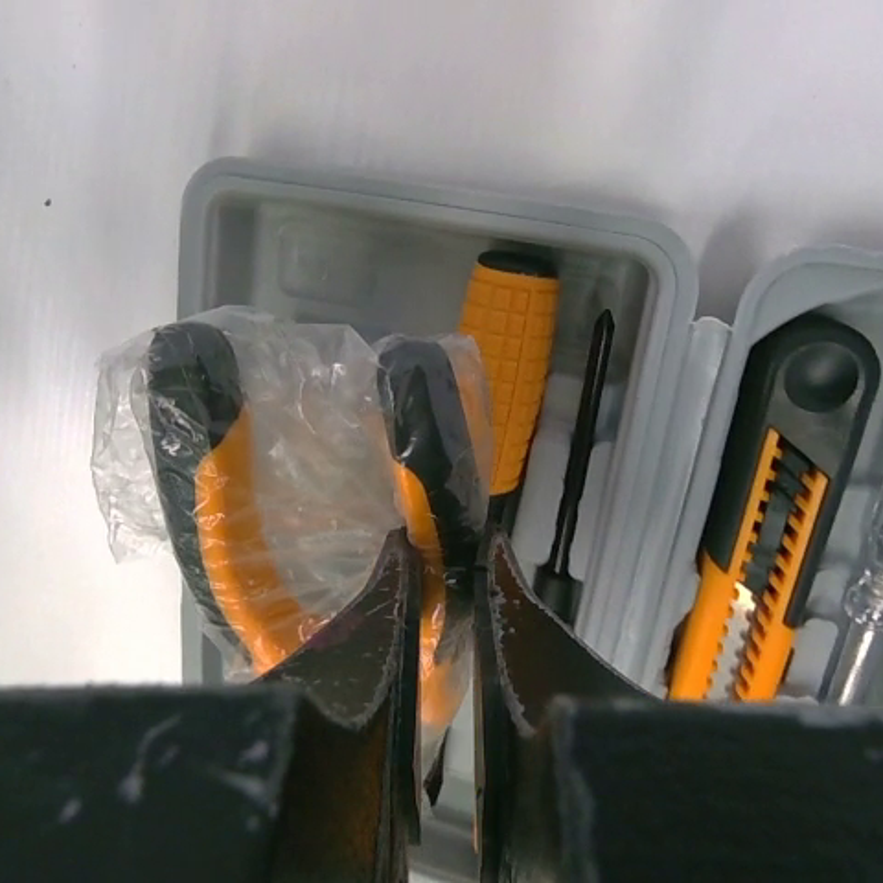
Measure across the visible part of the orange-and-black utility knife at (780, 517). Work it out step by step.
Physical size ≈ 2.5 cm
Edge pixels: (713, 496), (827, 533)
Apparent size = √((827 − 713)² + (533 − 496)²) = 120 px
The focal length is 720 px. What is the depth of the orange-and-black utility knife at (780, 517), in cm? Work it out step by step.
Distance from the camera = focal length × physical size ÷ apparent size = 720 × 2.5 ÷ 120 = 15.0 cm
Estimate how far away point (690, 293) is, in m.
0.147
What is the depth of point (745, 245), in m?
0.162
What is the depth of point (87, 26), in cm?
18.7
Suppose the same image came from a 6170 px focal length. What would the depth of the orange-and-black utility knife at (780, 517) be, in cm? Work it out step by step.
Distance from the camera = focal length × physical size ÷ apparent size = 6170 × 2.5 ÷ 120 = 128.5 cm
